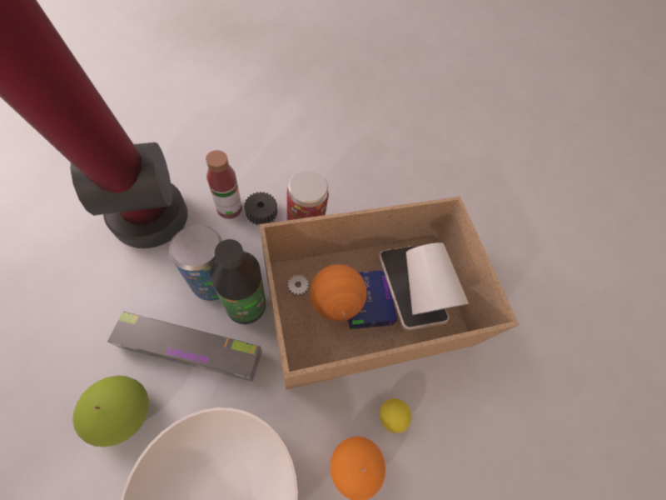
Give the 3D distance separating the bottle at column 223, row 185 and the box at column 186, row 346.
23.4 centimetres.
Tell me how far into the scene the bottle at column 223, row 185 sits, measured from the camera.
53.8 centimetres.
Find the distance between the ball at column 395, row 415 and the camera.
46.7 centimetres.
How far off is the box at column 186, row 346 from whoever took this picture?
48.0 centimetres.
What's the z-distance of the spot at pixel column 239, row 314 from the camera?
49.5 centimetres.
